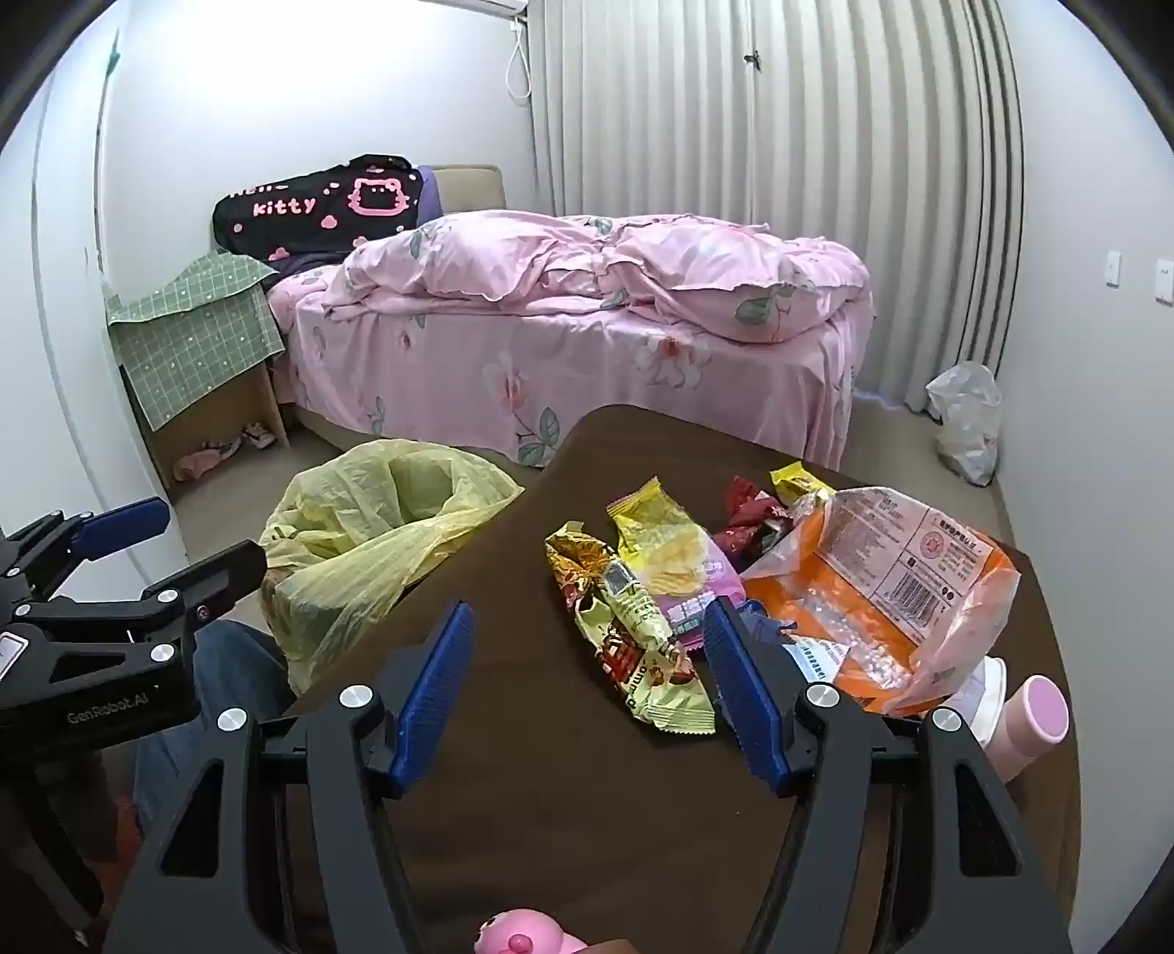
Q: One statement says the yellow plastic bag located at 365,525 is right of the image centre; another says it is left. Which should be rejected, the second or the first?
A: the first
Q: Were the photo reflected across its vertical midline, where would the yellow plastic bag located at 365,525 end up, left or right?
A: right
